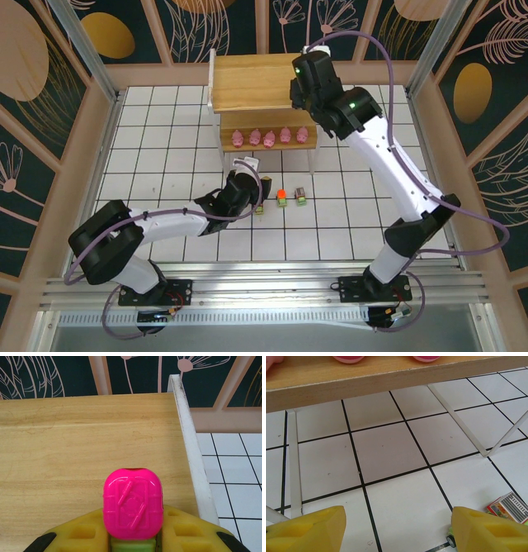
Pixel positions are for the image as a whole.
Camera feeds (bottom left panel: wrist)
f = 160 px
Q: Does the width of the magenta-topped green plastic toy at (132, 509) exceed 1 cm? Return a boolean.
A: True
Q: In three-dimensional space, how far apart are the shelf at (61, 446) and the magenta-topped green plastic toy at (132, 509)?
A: Approximately 13.7 cm.
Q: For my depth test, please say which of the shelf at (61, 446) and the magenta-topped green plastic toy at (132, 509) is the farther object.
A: The shelf is the farther one.
